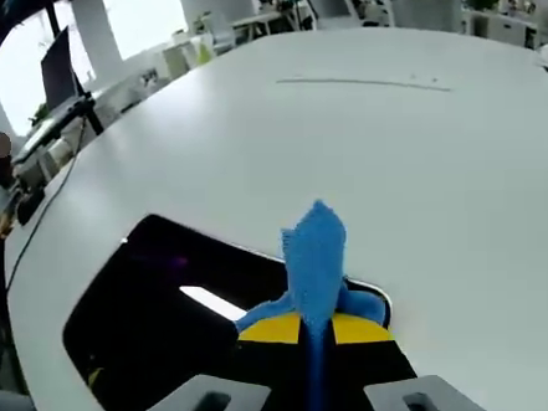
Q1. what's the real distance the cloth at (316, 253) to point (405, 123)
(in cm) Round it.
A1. 21cm

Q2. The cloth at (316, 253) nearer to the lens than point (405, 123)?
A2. yes

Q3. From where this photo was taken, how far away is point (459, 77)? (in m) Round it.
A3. 0.31m

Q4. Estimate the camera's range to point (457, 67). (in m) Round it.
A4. 0.34m

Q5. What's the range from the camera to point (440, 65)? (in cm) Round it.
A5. 36cm

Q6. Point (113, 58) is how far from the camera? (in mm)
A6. 3424mm

